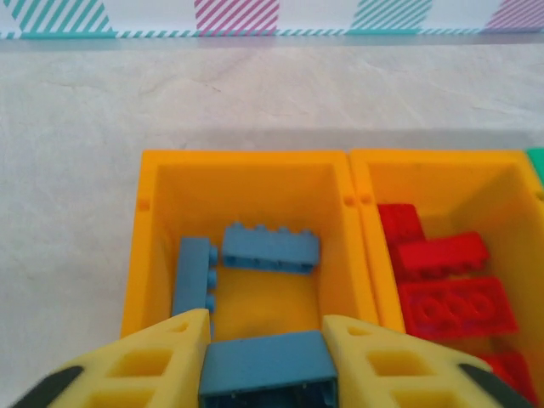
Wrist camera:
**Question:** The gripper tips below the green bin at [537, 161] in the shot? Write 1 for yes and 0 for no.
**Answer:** 1.

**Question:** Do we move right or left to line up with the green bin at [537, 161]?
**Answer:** Right.

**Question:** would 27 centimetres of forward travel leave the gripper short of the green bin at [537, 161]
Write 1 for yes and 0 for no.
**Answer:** 0

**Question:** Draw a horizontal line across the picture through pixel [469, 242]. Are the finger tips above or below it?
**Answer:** Below.

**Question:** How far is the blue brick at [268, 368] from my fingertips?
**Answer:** 1.5 centimetres.

